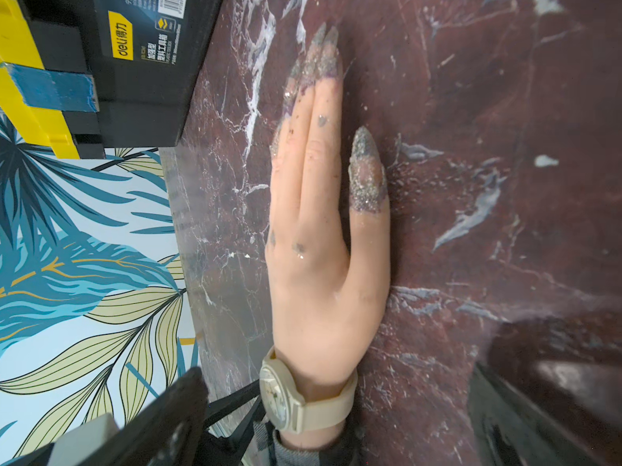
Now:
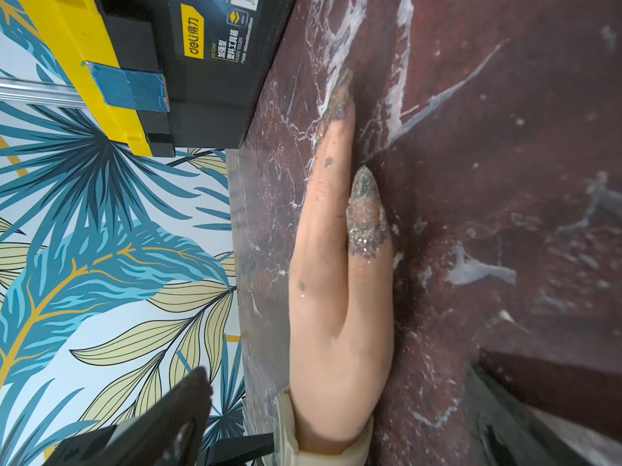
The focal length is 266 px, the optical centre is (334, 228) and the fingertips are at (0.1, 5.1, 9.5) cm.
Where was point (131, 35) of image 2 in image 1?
[58, 39]
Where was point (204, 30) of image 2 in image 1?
[133, 34]
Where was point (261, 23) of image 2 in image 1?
[189, 29]
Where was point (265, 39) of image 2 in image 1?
[194, 43]
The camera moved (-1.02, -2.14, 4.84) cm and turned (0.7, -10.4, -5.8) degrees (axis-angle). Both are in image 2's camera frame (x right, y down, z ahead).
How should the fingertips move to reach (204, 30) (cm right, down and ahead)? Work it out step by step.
Match in image 1: (133, 34)
Lens distortion: small, but non-square pixels can throw off triangulation
Depth by eye ≈ 22.2 cm
Right of the camera ≈ -10.9 cm
Down from the camera ≈ -15.5 cm
From the fingertips = (right, down, depth) - fingertips = (-10.9, -15.5, 22.2) - (0.1, 5.1, 9.5) = (-11.0, -20.6, 12.7) cm
Between the fingers? no
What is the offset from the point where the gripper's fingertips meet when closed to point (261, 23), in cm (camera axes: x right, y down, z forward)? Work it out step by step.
Match in image 1: (189, 29)
Lens distortion: small, but non-square pixels can throw off triangulation
Depth by eye ≈ 22.4 cm
Right of the camera ≈ -6.2 cm
Down from the camera ≈ -16.2 cm
From the fingertips = (right, down, depth) - fingertips = (-6.2, -16.2, 22.4) - (0.1, 5.1, 9.5) = (-6.3, -21.3, 12.9) cm
Between the fingers? no
